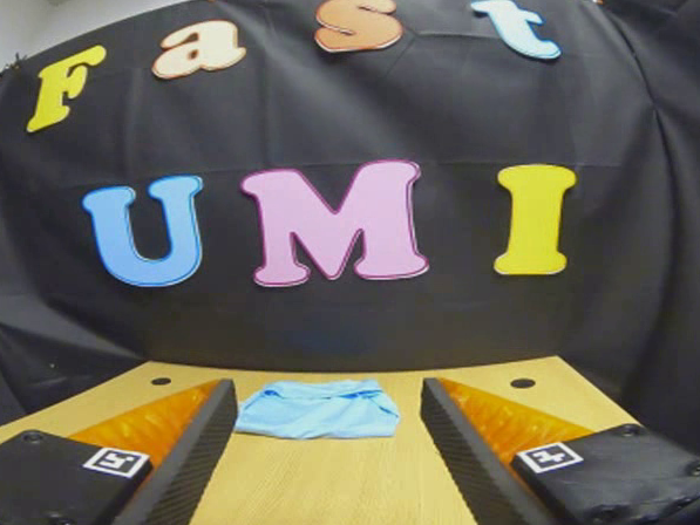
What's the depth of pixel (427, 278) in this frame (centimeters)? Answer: 75.7 centimeters from the camera.
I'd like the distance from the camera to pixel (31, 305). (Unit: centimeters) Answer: Roughly 63.3 centimeters from the viewpoint.
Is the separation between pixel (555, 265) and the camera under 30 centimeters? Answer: No.
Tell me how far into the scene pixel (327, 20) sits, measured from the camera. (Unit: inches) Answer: Looks like 23.9 inches.
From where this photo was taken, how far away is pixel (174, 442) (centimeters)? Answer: Depth: 8.7 centimeters.
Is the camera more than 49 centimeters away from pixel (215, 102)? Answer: Yes.
